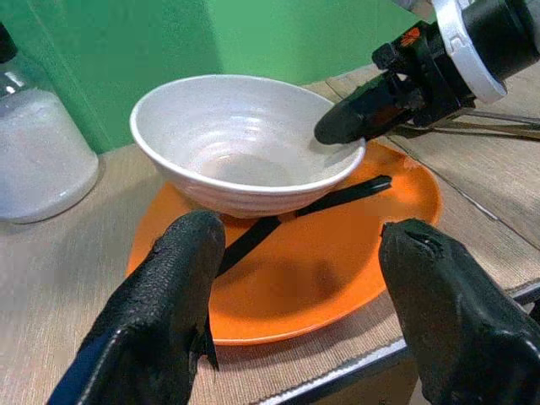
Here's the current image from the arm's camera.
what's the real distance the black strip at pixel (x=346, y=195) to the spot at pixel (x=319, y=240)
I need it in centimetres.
about 4.9 centimetres
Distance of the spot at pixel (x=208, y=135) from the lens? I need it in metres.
about 0.298 metres
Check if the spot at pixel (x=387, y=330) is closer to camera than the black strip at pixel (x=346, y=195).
yep
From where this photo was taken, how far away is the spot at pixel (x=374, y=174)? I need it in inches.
about 11.3 inches
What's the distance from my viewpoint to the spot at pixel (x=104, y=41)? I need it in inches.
about 13.9 inches
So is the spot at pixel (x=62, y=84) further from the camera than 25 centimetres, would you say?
yep
